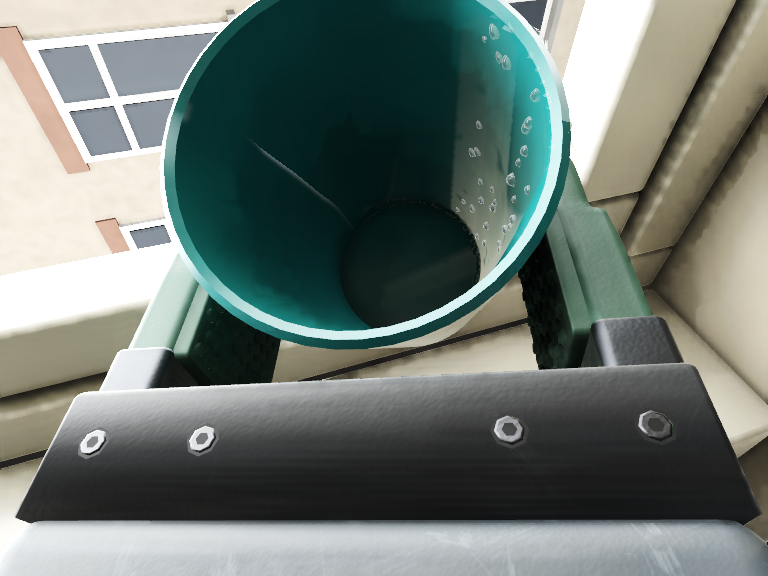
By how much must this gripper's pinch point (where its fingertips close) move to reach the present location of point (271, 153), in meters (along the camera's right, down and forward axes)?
(-0.031, -0.017, -0.011)

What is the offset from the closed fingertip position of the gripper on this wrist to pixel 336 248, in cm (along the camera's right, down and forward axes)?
(-2.0, 0.2, 4.6)

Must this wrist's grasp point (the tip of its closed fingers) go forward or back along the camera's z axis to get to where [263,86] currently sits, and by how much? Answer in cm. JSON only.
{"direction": "back", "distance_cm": 2.5}

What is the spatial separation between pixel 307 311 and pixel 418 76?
6.3 cm

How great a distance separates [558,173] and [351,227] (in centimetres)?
11.4

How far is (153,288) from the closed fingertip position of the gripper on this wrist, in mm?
148

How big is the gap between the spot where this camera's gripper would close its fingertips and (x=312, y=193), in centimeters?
3.1

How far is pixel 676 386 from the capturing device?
0.200 feet

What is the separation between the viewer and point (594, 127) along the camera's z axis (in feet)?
0.790

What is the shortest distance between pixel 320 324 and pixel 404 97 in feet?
0.212

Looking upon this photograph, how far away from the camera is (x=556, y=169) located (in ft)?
0.247

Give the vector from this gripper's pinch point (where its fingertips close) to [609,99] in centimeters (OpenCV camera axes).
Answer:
(10.7, -7.4, 9.7)

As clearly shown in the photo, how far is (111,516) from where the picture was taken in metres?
0.062

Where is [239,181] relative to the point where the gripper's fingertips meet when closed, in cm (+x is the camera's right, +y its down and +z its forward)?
(-3.6, -0.8, -2.0)

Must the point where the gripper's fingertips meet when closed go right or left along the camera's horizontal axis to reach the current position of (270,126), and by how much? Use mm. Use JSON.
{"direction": "left", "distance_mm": 30}

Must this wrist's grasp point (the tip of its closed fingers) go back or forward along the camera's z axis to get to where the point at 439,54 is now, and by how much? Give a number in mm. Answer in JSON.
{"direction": "back", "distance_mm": 27}

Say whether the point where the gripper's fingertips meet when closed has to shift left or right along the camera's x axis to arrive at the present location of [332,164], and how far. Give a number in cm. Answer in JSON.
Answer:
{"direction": "left", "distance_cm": 1.8}

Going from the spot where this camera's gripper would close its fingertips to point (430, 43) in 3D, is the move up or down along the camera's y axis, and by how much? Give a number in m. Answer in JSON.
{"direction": "up", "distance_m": 0.036}

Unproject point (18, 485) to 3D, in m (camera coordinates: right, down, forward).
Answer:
(-0.189, 0.102, 0.242)

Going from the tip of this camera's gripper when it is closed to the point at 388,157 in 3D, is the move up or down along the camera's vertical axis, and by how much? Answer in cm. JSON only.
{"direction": "up", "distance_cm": 2.5}
